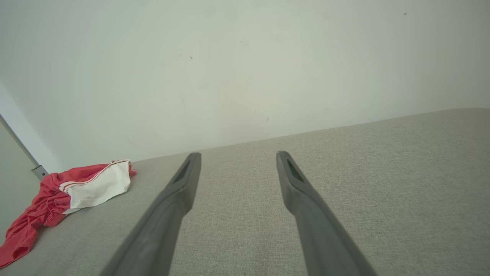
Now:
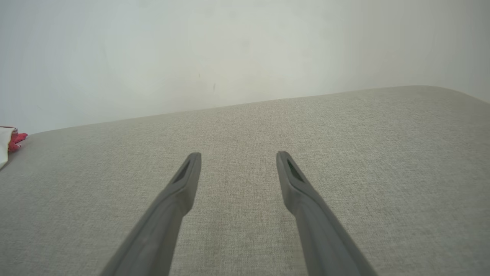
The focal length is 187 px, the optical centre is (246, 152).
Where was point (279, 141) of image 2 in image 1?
[336, 166]
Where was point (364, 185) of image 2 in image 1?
[408, 197]
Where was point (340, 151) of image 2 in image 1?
[388, 173]
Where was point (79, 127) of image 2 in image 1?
[175, 157]
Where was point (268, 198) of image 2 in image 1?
[335, 206]
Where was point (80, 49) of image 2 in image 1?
[169, 99]
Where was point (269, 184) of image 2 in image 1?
[334, 197]
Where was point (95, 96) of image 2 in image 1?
[176, 132]
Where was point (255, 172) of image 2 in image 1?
[322, 189]
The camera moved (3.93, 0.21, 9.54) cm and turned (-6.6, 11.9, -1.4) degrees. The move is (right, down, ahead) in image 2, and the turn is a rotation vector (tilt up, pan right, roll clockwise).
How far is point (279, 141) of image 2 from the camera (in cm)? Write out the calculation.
Match in image 1: (336, 166)
Lens distortion: small
With the camera's turn undone = (336, 166) rotated by (6.6, -11.9, 1.4) degrees = (292, 146)
Shift in x = 292 - 279 = 13 px
Pixels from centre = 292 - 246 = 46 px
Depth = (focal length * move right - pixels from centre * move ahead) / shift = (187 * 3.93 - 46 * 9.54) / 13 = (734.91 - 438.84) / 13 = 296.07 / 13 = 22.8 cm
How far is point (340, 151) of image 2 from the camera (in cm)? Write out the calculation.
Match in image 1: (388, 173)
Lens distortion: small
With the camera's turn undone = (388, 173) rotated by (6.6, -11.9, 1.4) degrees = (334, 153)
Shift in x = 334 - 340 = -6 px, too small to triangulate
Depth ~ 19.8 cm
